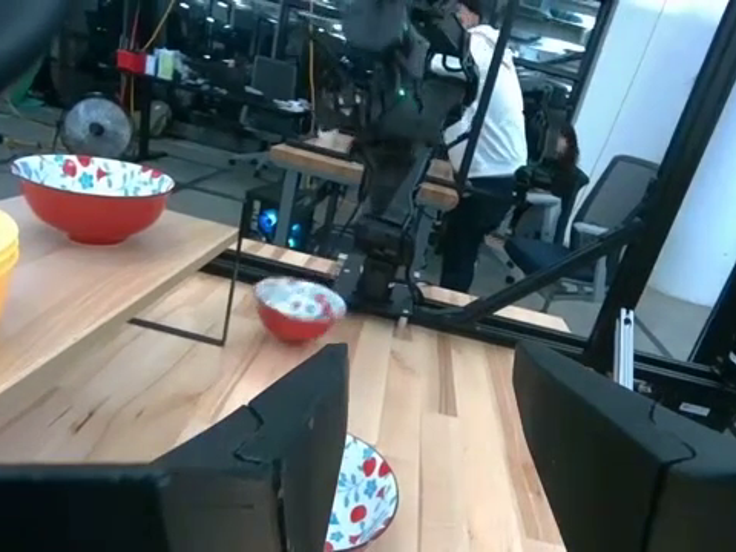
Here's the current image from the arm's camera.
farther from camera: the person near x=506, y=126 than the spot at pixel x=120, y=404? Yes.
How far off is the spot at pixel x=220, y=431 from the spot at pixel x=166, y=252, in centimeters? Approximately 41 cm.
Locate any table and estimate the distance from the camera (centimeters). x=425, y=445, 50 cm
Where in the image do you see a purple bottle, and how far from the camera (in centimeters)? This image doesn't seem to have a purple bottle in it.
